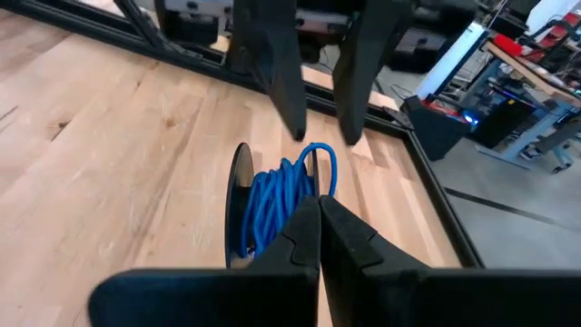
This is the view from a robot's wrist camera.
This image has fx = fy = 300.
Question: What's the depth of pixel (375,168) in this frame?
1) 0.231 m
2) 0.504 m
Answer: 2

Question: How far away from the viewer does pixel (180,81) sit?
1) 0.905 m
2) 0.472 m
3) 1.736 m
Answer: 2

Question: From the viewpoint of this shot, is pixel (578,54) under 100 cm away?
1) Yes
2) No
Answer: 2

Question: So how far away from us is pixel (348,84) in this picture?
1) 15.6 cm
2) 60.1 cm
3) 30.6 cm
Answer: 1

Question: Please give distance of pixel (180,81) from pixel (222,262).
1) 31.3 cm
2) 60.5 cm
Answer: 1

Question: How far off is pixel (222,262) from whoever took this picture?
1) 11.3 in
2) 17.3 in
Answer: 1

